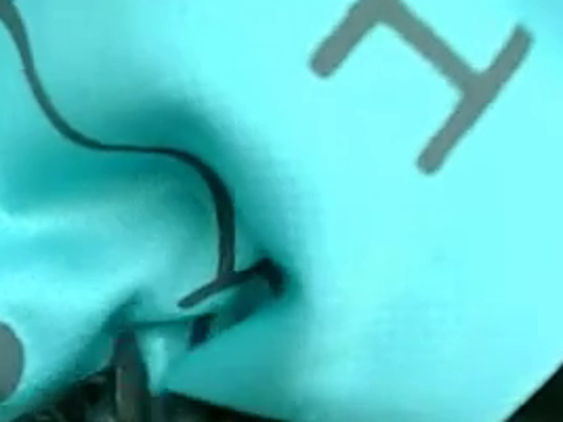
The distance from the camera to the surface at column 53, row 252 is 12.4 cm.
Relative to the camera, the surface at column 5, row 313 sits at a depth of 12.3 cm.
In this image, the depth of the surface at column 150, row 208 is roughly 12.5 cm.
Measured point to point, the surface at column 188, row 236 and the surface at column 70, row 257 are 1.6 cm apart.
